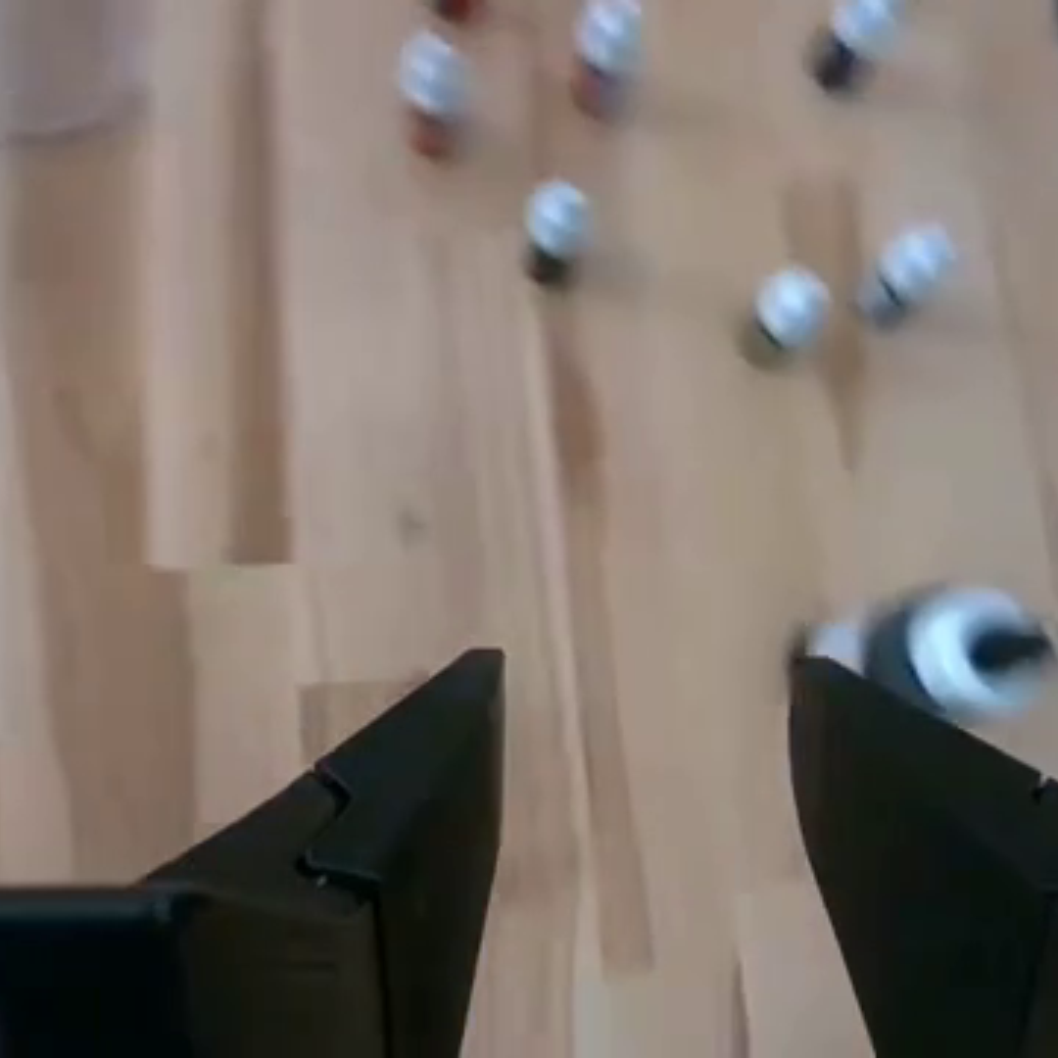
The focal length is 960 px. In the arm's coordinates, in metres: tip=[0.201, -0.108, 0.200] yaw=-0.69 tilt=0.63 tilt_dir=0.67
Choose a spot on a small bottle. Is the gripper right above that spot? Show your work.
Small bottle: pixel (906, 277)
Where the gripper would land: (515, 765)
Error right in the picture ≈ 0.124 m
Error up in the picture ≈ 0.158 m
Picture right, in the arm's axes = (cos(yaw), sin(yaw)) = (cos(-0.69), sin(-0.69)) = (0.771, -0.637)
Picture up, in the arm's axes = (-sin(yaw), cos(yaw)) = (0.637, 0.771)
Move = error right × picture right + error up × picture up = 0.124 × (0.771, -0.637) + 0.158 × (0.637, 0.771) = (0.196, 0.043) m
Goal = tip + move = (0.201, -0.108) + (0.196, 0.043) = (0.397, -0.065) m
Distance to move = √(0.196² + 0.043²) = 0.201 m
Lined up (within 0.02 m)? 0.201 ≥ 0.02, so no
